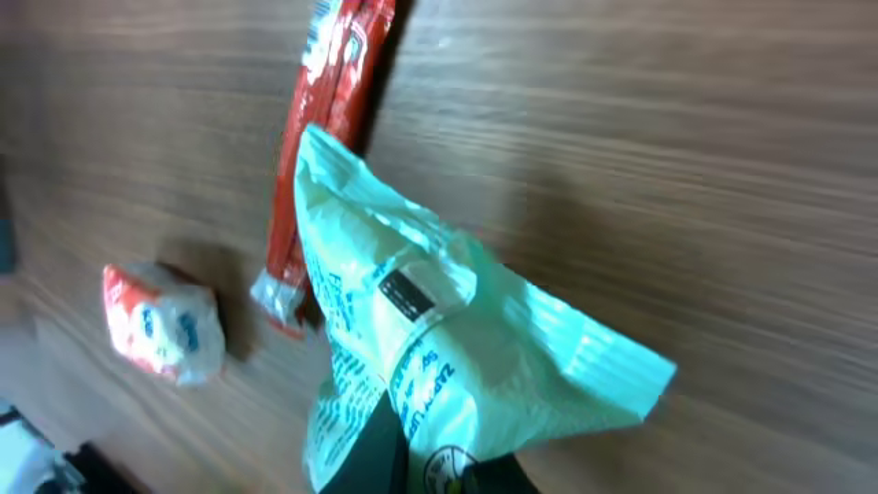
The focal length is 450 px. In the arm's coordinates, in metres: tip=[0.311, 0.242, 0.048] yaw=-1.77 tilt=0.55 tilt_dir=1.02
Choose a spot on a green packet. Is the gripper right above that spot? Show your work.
Green packet: pixel (508, 375)
Spot straight below the gripper: (525, 315)
Offset right in the picture ≈ 0.020 m, ignoring height (the point only appears left of the landing spot because of the viewpoint)
Offset up in the picture ≈ 0.019 m, ignoring height (the point only appears below the landing spot because of the viewpoint)
Picture right, in the arm's axes = (cos(yaw), sin(yaw)) = (cos(-1.77), sin(-1.77)) = (-0.198, -0.980)
Picture up, in the arm's axes = (-sin(yaw), cos(yaw)) = (0.980, -0.198)
Move = offset right × picture right + offset up × picture up = 0.020 × (-0.198, -0.980) + 0.019 × (0.980, -0.198) = (0.015, -0.023) m
Target = tip + move = (0.311, 0.242) + (0.015, -0.023) = (0.326, 0.219) m
Distance to move = √(0.015² + (-0.023)²) = 0.027 m
Lined up (within 0.02 m)? 0.027 ≥ 0.02, so no
